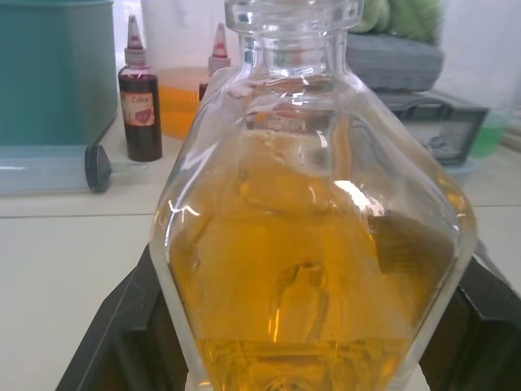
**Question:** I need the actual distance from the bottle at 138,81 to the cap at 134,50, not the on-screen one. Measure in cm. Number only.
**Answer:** 2.9

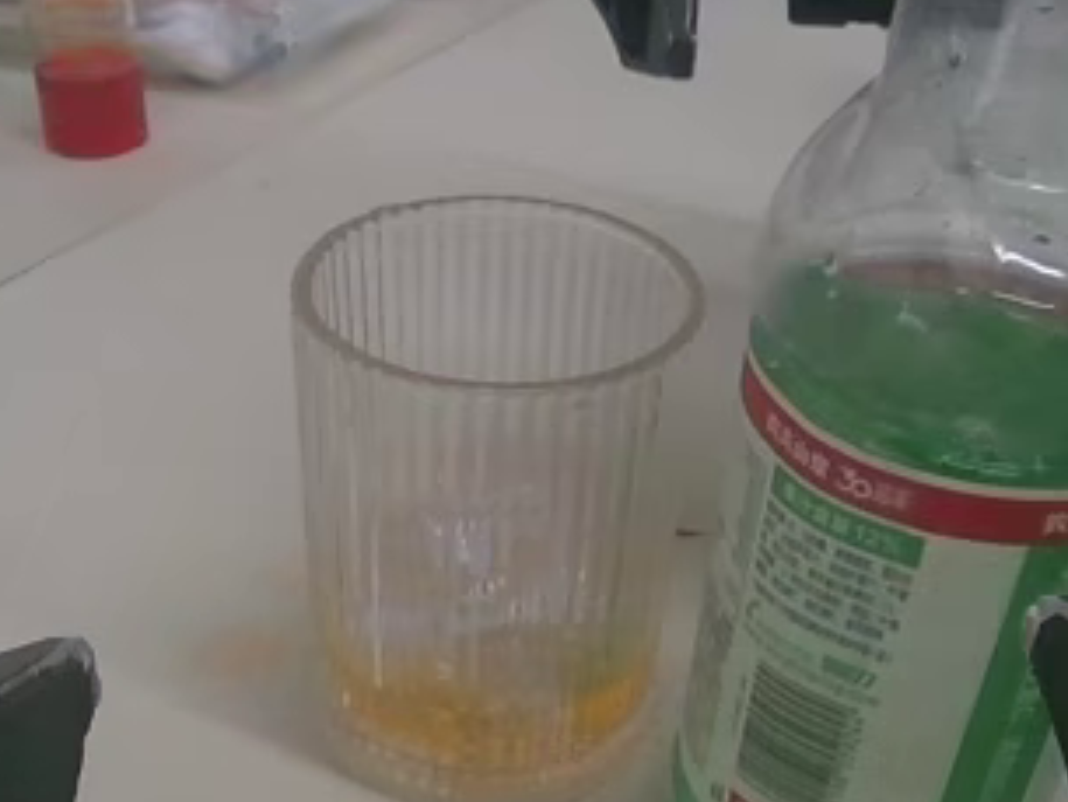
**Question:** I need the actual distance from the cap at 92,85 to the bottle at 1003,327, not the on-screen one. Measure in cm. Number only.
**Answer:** 38.8

